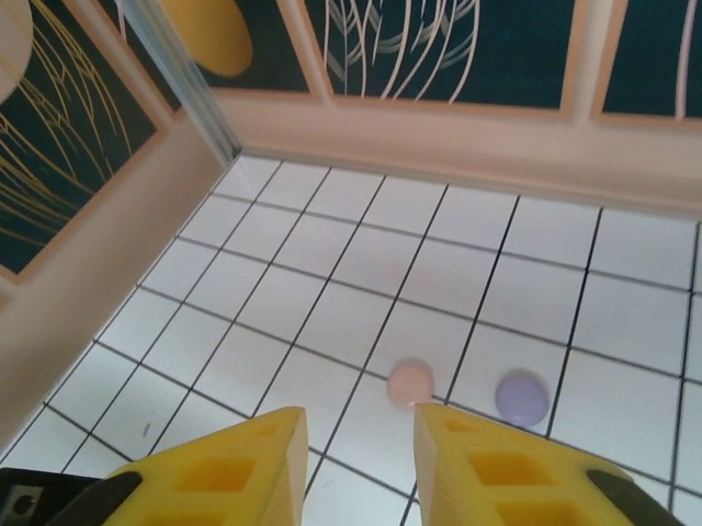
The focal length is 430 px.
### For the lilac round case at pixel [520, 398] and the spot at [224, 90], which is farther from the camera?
spot at [224, 90]

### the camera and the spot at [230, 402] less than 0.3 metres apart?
no

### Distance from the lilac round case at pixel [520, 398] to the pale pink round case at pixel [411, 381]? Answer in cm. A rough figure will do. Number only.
11

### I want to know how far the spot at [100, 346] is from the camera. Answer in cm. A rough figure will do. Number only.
62

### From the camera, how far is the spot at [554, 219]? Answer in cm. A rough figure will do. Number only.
55

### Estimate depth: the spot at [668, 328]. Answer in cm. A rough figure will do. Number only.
44

